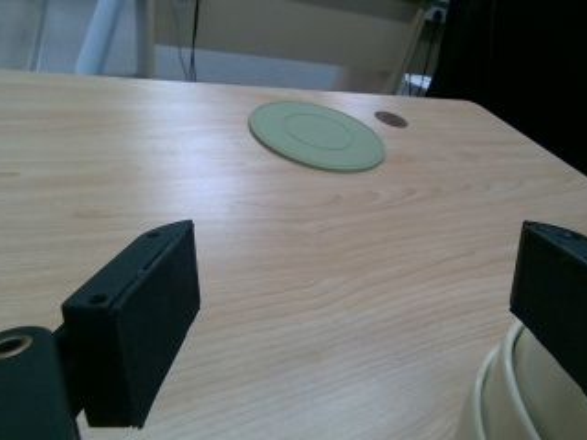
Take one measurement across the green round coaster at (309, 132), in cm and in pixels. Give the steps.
Physical size ~ 15.6 cm
Edge pixels: (251, 114), (382, 158)
Apparent size = sqrt((382 - 251)**2 + (158 - 114)**2) = 138 px
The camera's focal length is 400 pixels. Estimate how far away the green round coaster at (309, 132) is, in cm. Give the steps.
Distance from the camera = focal length * physical size / apparent size = 400 * 15.6 / 138 = 45.2 cm
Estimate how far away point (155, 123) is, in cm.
39.4
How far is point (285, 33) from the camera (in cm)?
158.4
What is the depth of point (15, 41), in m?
1.87
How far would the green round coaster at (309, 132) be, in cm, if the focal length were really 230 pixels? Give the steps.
Distance from the camera = focal length * physical size / apparent size = 230 * 15.6 / 138 = 26.0 cm
